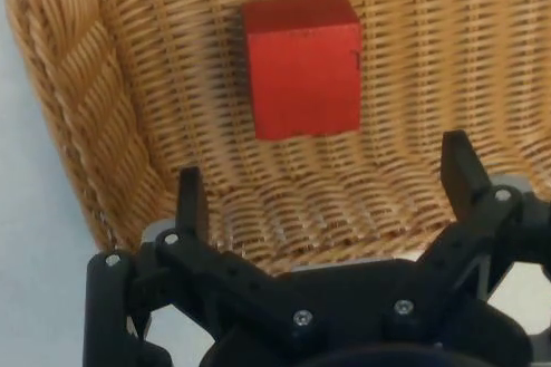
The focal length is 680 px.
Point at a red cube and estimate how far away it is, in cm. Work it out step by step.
Location: (302, 39)
Endpoints: (249, 71), (359, 60)
Span in pixels = sqrt((359 - 249)^2 + (71 - 60)^2) = 111 px
True span ≈ 4.8 cm
Distance from the camera = focal length * true span / span in pixels = 680 * 4.8 / 111 = 29.4 cm
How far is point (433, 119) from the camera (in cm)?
37.4
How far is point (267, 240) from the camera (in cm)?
37.0
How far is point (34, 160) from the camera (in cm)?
39.2
